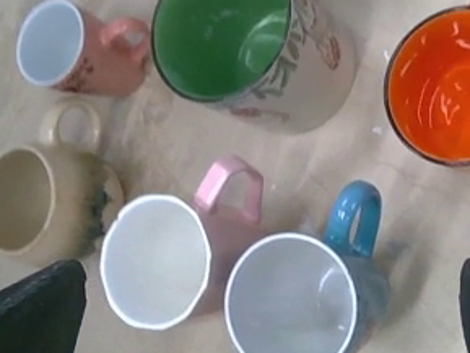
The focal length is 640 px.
(1) Suppose the picture is mirrored top-to-bottom. Is the orange mug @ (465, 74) then to the left or right of the pink cup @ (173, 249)?
Solution: right
(2) In the picture, is moving to the orange mug from the centre a move towards or away from the right edge?
Solution: towards
(3) After turning the picture upside down, would the pink cup end up nearer the top edge than the orange mug?
Solution: yes
